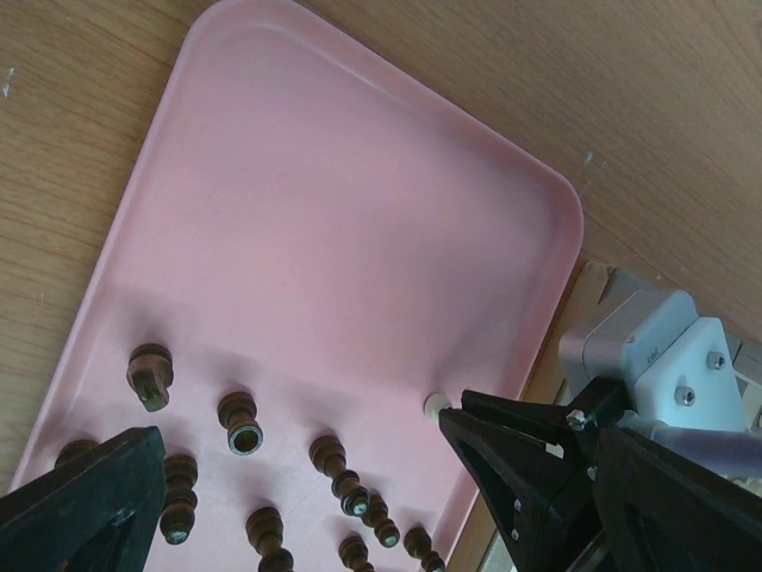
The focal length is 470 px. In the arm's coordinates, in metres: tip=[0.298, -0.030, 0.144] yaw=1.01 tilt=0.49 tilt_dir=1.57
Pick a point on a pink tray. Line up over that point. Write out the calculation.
Pink tray: at (337, 249)
Spot straight below the gripper: (263, 317)
Gap right in the image ≈ 0.036 m
Gap up in the image ≈ 0.029 m
Image right, in the arm's axes = (cos(yaw), sin(yaw)) = (cos(1.01), sin(1.01)) = (0.532, 0.847)
Image up, in the arm's axes = (-sin(yaw), cos(yaw)) = (-0.847, 0.532)
Move = gap right * image right + gap up * image up = 0.036 * (0.532, 0.847) + 0.029 * (-0.847, 0.532) = (-0.005, 0.046) m
New position = tip + move = (0.298, -0.030) + (-0.005, 0.046) = (0.293, 0.016) m
Length of the move = sqrt((-0.005)^2 + 0.046^2) = 0.046 m
Lined up to begin with (within 0.02 m)? 0.046 >= 0.02, so no
